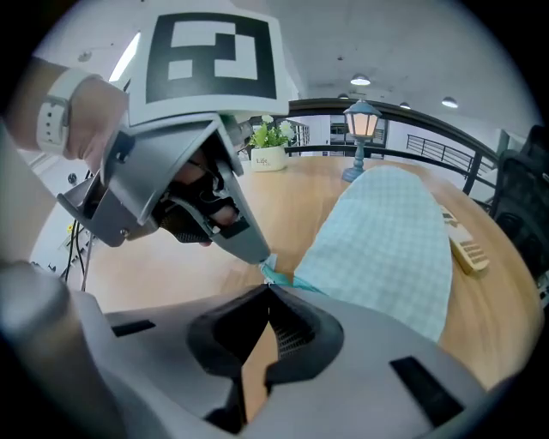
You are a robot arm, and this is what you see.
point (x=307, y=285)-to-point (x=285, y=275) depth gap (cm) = 2.3
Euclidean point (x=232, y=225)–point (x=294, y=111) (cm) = 66.3
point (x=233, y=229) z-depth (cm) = 10.2
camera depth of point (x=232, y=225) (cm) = 10.1
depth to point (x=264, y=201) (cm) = 25.2
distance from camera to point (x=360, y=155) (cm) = 25.0
